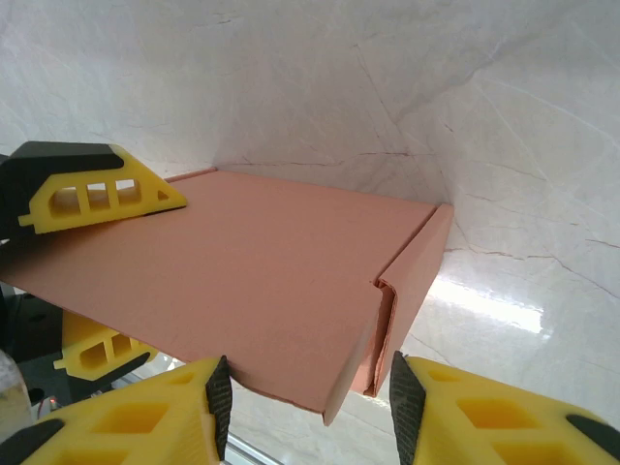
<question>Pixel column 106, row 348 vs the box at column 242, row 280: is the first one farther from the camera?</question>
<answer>Yes.</answer>
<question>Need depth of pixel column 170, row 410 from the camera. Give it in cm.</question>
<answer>6.6cm.</answer>
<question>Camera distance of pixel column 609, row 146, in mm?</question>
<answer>151mm.</answer>
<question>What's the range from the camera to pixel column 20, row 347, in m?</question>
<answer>0.143m.</answer>
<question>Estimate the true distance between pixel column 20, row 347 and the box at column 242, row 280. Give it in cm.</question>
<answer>9.6cm.</answer>
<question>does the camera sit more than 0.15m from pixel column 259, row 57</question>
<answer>Yes.</answer>
